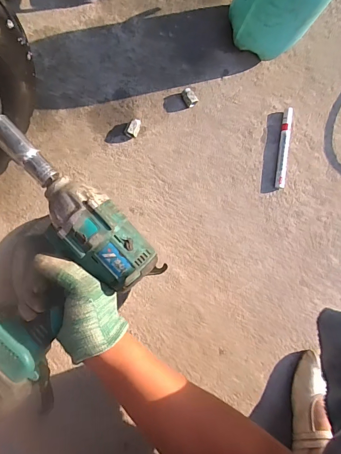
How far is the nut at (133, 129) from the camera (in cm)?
56.0
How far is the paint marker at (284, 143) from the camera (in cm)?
59.7
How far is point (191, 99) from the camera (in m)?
0.568
